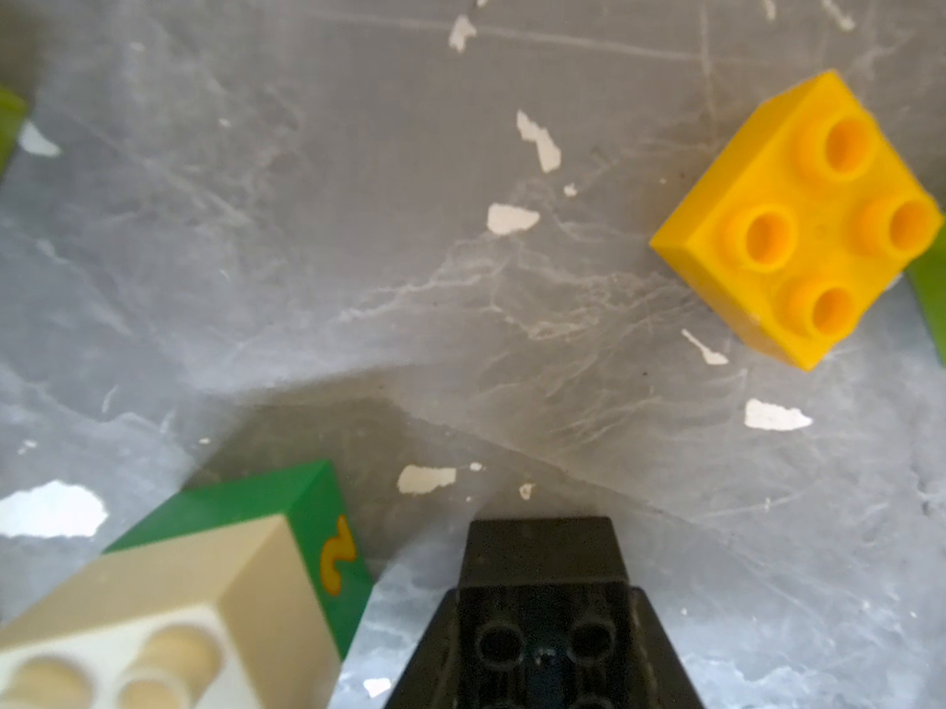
Work out whether, in its camera frame, the gripper shifts up or down to point straight at the black brick seen at 541,552.
Answer:
up
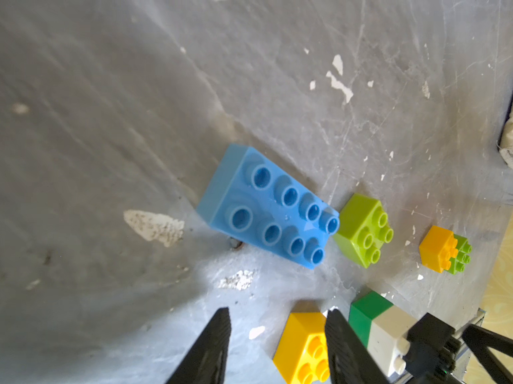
Work out whether, in its camera frame, the gripper shifts up or down to point straight at the yellow brick seen at 301,342.
Answer:
down
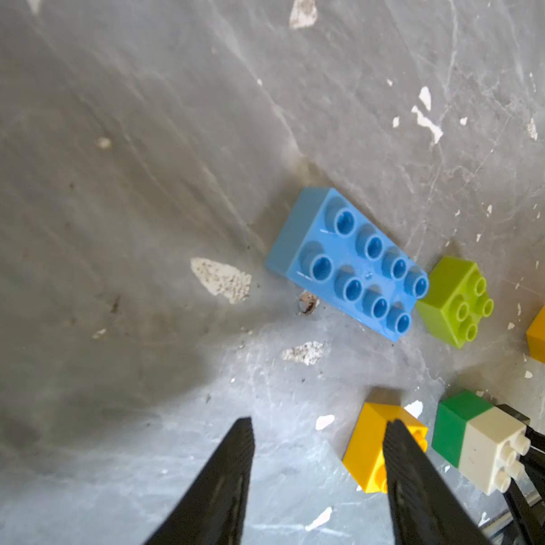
Work out whether, in its camera frame, the gripper shifts up or down to point straight at the yellow brick seen at 364,448.
Answer:
down
